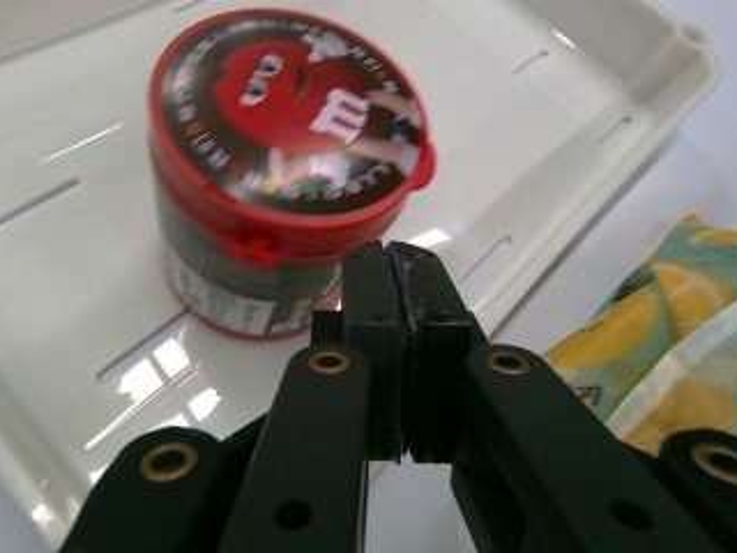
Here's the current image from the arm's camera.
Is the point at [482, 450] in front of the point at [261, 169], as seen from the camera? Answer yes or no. Yes
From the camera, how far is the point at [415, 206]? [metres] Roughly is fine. 0.21m
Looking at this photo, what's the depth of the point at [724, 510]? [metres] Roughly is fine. 0.05m
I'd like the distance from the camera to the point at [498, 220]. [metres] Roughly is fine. 0.22m
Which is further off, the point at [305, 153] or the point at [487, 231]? The point at [487, 231]
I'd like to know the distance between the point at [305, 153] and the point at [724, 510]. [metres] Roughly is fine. 0.09m
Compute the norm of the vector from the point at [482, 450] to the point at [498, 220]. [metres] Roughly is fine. 0.15m
